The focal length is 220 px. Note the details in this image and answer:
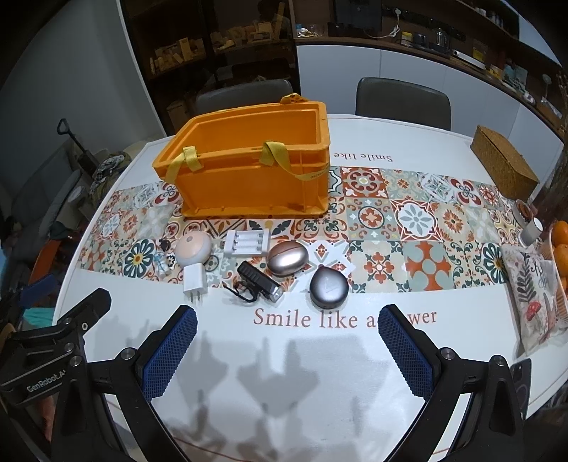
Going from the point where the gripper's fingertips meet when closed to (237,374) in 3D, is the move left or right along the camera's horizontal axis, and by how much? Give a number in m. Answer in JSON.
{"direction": "left", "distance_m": 0.069}

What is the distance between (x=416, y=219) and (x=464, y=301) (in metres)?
0.180

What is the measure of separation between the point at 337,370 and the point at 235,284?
190 millimetres

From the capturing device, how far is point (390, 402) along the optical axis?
212 mm

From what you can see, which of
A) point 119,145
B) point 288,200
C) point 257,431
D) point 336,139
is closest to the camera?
point 257,431

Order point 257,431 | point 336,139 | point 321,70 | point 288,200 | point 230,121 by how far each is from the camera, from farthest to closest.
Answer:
point 321,70 → point 336,139 → point 230,121 → point 288,200 → point 257,431

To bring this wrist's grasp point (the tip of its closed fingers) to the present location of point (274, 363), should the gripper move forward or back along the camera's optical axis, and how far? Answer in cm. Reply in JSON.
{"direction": "forward", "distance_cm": 13.4}

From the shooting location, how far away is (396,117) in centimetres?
59.4

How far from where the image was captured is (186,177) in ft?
1.049

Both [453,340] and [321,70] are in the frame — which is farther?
[321,70]

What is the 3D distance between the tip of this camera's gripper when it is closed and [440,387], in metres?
0.096

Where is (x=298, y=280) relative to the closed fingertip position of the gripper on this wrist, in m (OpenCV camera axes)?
(0.015, 0.018, 0.197)

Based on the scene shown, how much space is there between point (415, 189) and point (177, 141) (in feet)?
1.648

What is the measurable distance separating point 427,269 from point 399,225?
0.320ft

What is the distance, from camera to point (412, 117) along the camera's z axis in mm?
582

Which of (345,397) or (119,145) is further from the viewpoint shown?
(119,145)

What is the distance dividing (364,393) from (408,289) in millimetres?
168

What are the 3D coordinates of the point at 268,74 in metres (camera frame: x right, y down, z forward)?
(-0.115, -1.023, 1.017)

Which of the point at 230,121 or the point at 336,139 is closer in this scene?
the point at 230,121

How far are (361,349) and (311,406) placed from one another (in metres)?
0.102

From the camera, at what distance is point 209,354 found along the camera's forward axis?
276 mm

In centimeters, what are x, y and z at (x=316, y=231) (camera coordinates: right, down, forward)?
(5.0, -2.3, 37.1)

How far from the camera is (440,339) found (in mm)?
244

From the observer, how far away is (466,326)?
243 mm

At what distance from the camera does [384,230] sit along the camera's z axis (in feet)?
1.177

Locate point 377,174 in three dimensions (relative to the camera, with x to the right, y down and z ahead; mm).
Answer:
(200, -157, 441)

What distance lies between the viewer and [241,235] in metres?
0.376
